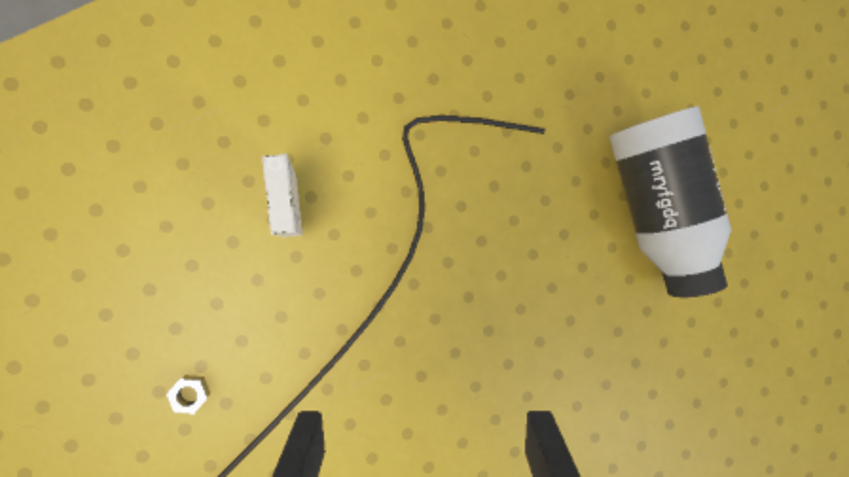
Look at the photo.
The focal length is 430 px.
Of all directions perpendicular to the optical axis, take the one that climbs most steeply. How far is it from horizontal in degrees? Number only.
13
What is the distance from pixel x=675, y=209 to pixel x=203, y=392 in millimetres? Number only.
264
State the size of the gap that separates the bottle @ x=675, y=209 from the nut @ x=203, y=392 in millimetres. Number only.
254
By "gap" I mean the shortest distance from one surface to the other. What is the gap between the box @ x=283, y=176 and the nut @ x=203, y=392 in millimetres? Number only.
84
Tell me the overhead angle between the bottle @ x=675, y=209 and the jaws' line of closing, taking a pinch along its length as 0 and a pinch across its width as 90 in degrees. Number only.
74
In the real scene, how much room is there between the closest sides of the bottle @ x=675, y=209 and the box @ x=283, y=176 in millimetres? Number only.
180
